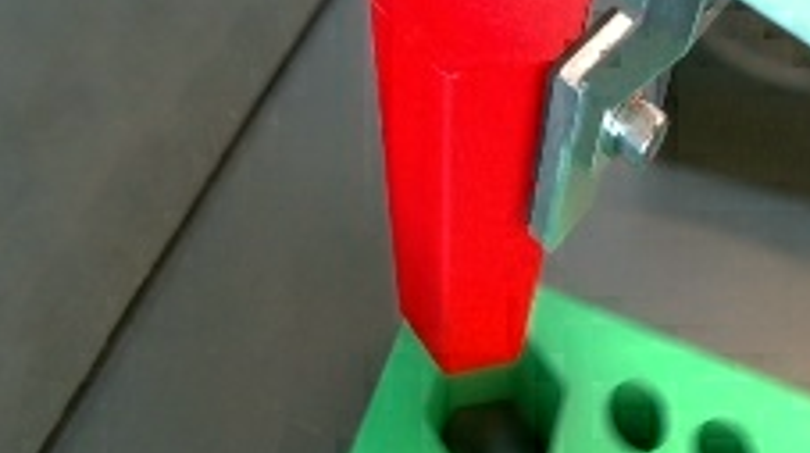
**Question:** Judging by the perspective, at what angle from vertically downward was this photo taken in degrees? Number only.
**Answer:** 41

